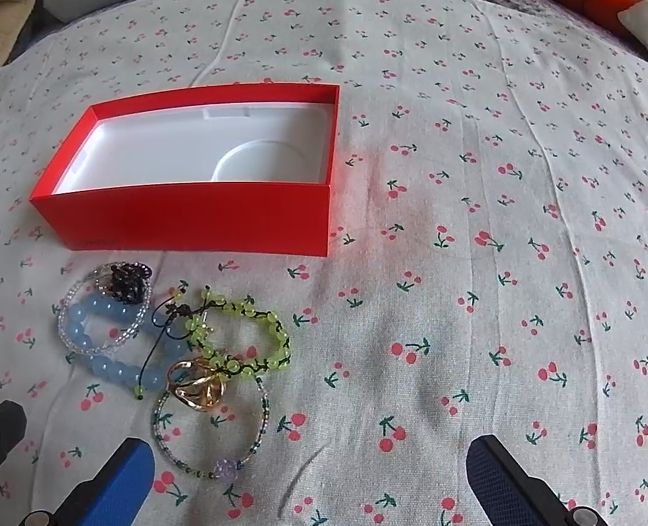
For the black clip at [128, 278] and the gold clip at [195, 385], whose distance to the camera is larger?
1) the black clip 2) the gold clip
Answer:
1)
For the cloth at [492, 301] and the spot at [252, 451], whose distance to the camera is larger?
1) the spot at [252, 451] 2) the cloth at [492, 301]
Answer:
2)
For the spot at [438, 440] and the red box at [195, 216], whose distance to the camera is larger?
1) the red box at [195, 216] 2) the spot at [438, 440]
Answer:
1)
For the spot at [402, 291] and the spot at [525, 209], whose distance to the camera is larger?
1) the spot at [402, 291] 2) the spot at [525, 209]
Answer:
2)
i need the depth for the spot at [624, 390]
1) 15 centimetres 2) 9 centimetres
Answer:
1)
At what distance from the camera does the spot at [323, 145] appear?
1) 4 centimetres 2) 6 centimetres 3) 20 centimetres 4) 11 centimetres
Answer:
3)
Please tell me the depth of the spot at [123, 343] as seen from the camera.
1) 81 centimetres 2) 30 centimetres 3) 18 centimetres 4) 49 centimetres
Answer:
3)
